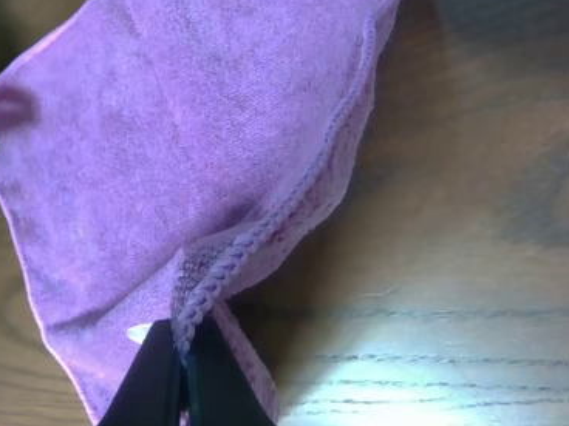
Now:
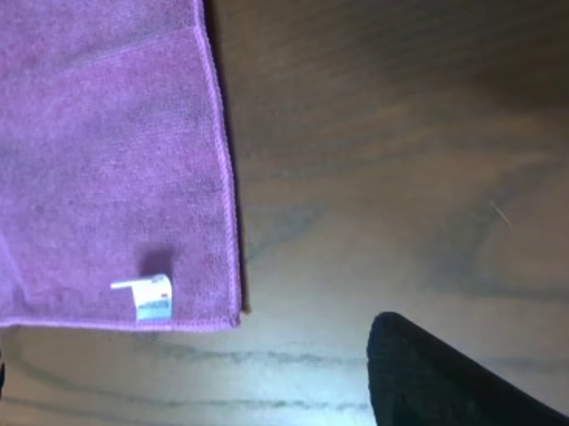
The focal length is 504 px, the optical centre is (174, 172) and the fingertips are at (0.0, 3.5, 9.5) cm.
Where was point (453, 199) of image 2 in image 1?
[532, 152]
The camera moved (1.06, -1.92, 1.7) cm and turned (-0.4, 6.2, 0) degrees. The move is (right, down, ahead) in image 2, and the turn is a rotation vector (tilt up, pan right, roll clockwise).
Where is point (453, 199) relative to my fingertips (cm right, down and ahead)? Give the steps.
In image 1: (532, 152)
Lens distortion: small
Corrected for the turn = (532, 152) rotated by (0.4, -6.2, 0) degrees = (456, 150)
Shift in y = 150 − 199 = -49 px
Pixels from centre = 150 − 172 = -22 px
Depth = (focal length × move down − pixels from centre × move ahead) / shift = (504 × (-1.92) − (-22) × 1.7) / (-49) = (-967.68 − (-37.4)) / (-49) = -930.28 / (-49) = 19.0 cm
Right of the camera = (x − centre x) × depth / focal length = (453 − 174) × 19.0 / 504 = 10.5 cm
Down from the camera = (y − centre y) × depth / focal length = (199 − 172) × 19.0 / 504 = 1.0 cm
Offset = (right, down, depth) − fingertips = (10.5, 1.0, 19.0) − (0.0, 3.5, 9.5) = (10.5, -2.5, 9.5) cm
Between the fingers? no
